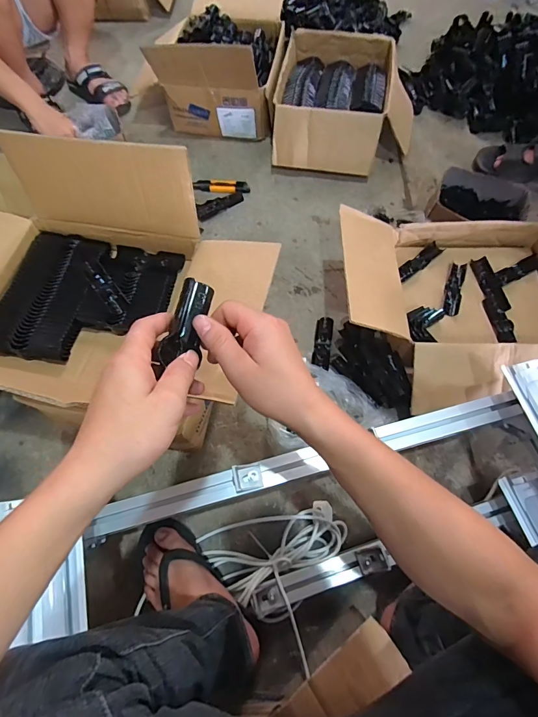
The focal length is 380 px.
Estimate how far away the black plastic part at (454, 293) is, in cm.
77.4
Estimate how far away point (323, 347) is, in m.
0.790
